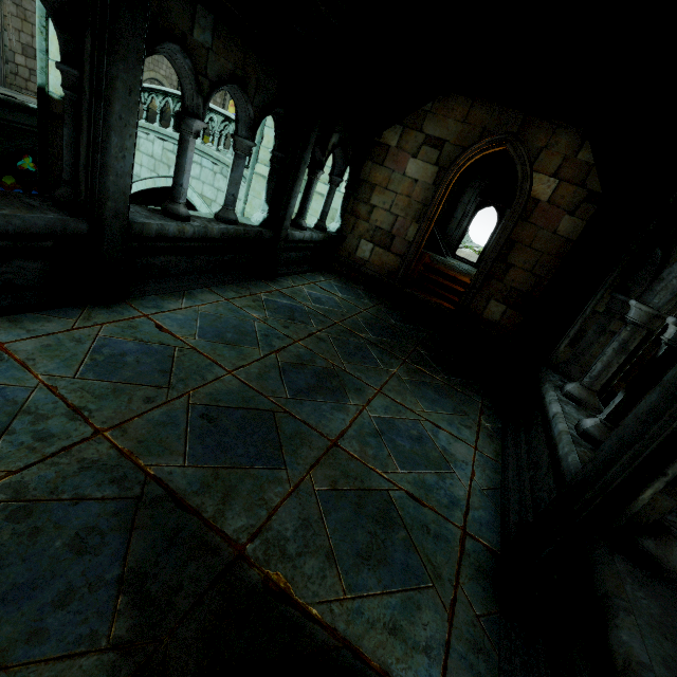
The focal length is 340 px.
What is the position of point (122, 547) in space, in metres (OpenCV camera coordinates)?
(-1.24, 1.20, 1.94)

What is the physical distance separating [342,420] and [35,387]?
106 inches

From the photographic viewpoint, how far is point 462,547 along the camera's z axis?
2801 mm

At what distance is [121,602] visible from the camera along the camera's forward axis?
173 centimetres

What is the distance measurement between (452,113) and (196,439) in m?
8.42

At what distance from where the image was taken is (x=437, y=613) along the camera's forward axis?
2.26 metres

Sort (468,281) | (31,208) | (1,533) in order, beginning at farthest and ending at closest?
(468,281) → (31,208) → (1,533)

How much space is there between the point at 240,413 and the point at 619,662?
113 inches

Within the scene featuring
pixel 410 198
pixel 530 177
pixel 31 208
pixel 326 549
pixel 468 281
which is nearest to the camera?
pixel 326 549

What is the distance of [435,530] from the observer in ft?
9.35

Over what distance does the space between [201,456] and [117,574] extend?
910mm

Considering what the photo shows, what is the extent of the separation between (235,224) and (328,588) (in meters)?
5.11

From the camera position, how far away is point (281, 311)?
565 cm

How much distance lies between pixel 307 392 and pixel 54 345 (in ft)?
8.06

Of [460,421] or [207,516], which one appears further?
[460,421]

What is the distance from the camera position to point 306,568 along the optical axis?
2.21 meters

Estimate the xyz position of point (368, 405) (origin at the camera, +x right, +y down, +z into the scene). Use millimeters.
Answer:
(368, 819, 4129)

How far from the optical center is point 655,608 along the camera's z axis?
5.53ft

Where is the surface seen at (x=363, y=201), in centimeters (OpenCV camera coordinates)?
(65, -359, 888)

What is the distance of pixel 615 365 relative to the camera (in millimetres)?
3746

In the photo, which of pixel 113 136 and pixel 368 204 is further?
pixel 368 204

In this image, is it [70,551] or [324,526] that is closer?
[70,551]

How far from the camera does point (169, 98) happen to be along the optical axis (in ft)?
36.9
